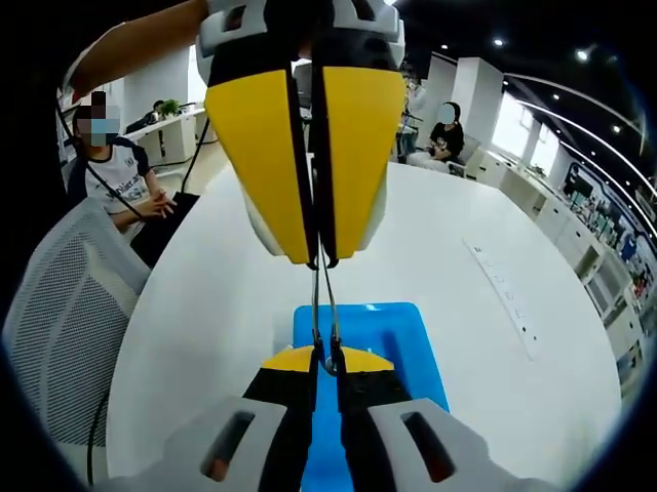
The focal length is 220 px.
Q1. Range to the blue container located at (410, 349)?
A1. 19.4 cm

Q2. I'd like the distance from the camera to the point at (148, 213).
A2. 60.1 cm

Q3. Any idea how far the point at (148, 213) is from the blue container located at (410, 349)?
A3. 90.5 cm

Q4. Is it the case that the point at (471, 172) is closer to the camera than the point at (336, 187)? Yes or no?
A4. No

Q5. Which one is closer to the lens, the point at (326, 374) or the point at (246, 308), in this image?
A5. The point at (326, 374)

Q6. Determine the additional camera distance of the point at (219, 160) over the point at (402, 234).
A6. 223.6 cm

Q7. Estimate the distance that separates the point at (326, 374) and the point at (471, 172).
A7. 418.3 cm

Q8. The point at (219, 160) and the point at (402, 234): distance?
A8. 309.6 cm

